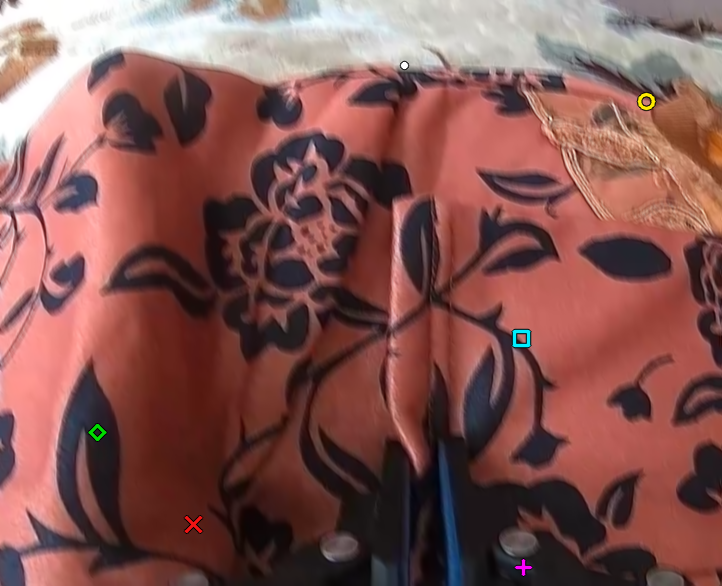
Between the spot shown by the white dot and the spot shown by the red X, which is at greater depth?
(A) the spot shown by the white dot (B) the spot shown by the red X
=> A
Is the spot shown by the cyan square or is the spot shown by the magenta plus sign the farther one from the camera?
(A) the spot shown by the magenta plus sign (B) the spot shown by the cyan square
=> B
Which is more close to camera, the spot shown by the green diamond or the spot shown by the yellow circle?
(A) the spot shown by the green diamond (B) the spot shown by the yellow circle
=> A
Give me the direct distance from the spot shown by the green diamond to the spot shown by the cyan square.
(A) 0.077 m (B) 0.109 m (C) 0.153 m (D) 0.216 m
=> B
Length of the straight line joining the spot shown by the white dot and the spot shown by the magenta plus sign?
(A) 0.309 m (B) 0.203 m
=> B
